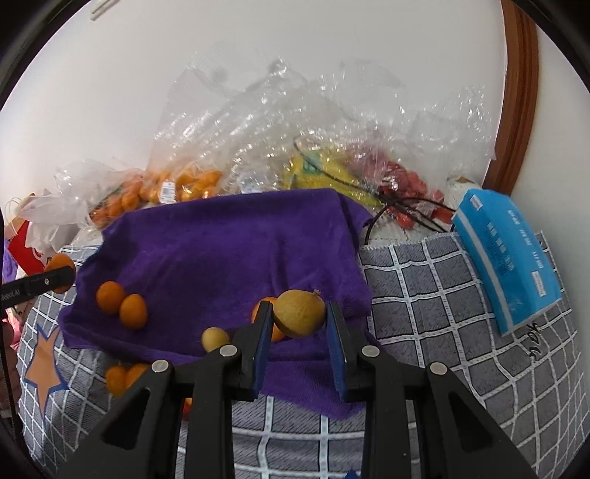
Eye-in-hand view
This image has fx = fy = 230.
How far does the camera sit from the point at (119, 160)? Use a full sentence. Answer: Along the camera's viewing axis, the point at (119, 160) is 14.6 inches out.
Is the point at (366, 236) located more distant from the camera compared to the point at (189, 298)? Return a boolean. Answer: true
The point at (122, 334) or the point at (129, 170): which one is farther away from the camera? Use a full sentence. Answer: Out of the point at (122, 334) and the point at (129, 170), the one further from the camera is the point at (129, 170).
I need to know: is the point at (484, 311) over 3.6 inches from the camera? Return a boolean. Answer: true
